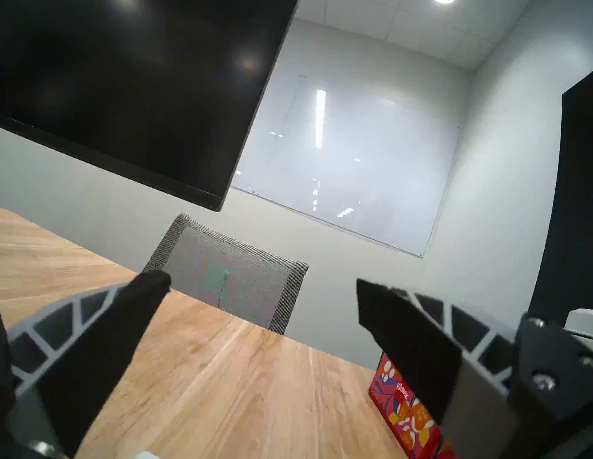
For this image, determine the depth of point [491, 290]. 146.5 centimeters
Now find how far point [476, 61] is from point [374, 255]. 200.7 centimeters
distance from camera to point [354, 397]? 51.9 centimeters
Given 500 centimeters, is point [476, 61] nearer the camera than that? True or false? True
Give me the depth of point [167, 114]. 26.4 centimeters
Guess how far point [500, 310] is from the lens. 132.2 centimeters
